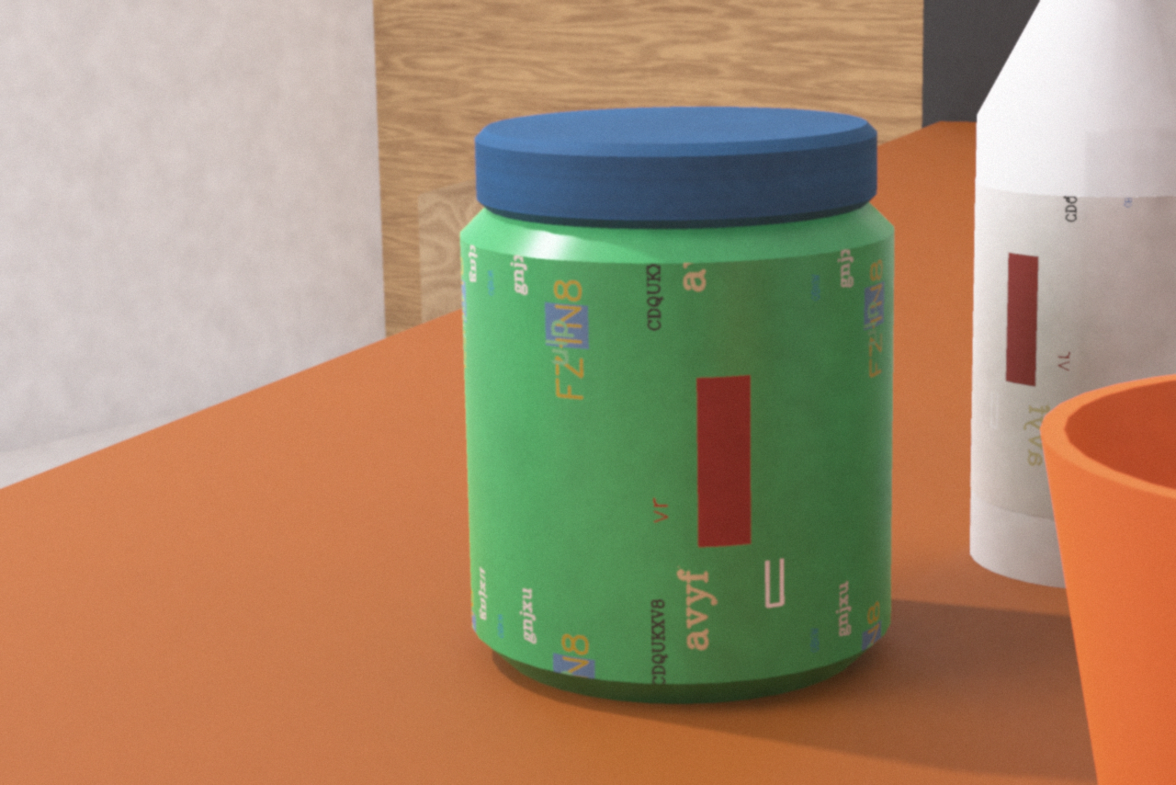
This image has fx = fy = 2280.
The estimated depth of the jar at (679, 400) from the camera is 39.7 cm.
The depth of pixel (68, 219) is 408.6 cm.
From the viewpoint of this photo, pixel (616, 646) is 40.9 cm away.
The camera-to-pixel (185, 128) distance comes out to 425.8 cm.
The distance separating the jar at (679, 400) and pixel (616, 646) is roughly 4.7 cm.
